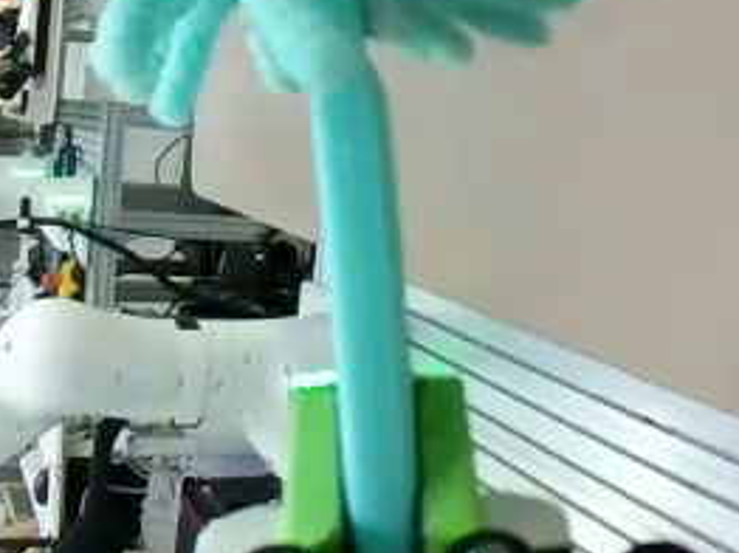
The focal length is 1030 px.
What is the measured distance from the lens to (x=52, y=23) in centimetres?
233.2

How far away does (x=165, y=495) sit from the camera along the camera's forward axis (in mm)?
2658

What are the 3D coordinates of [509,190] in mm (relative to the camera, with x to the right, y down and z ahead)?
(85, -50, 613)

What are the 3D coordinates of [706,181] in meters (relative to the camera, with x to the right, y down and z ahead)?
(0.160, -0.042, 0.468)

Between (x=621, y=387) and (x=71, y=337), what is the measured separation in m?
0.50

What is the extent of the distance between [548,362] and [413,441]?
2.260 ft

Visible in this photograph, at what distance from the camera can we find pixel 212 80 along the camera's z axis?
3.727 ft

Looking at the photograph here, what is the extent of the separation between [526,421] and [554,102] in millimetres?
332

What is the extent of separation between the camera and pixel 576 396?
0.76 m

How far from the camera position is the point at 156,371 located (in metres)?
0.98

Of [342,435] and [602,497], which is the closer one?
[342,435]

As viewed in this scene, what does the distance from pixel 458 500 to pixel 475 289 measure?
52.9cm

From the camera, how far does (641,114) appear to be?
1.669 feet

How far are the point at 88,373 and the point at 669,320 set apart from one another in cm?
59.7

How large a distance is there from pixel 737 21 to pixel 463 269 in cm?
26.6

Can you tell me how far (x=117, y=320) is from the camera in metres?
0.97

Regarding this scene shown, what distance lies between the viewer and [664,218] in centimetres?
49.6

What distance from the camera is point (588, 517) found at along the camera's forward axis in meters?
0.74

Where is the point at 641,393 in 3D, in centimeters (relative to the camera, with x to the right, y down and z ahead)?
(18.9, 8.3, 69.6)
